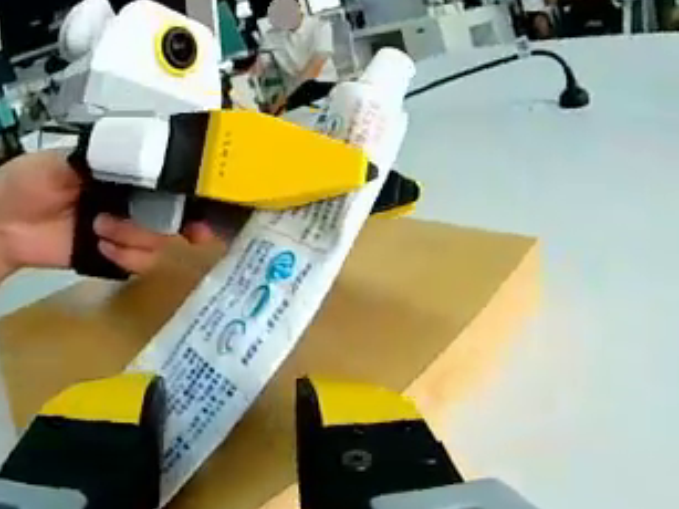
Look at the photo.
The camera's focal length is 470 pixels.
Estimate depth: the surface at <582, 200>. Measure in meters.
Approx. 0.28 m.
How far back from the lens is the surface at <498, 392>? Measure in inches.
Approx. 7 in.
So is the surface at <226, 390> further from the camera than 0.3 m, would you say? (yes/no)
No.
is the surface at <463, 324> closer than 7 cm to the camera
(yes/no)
No.
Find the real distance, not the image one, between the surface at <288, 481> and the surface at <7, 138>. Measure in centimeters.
Approx. 403 cm.
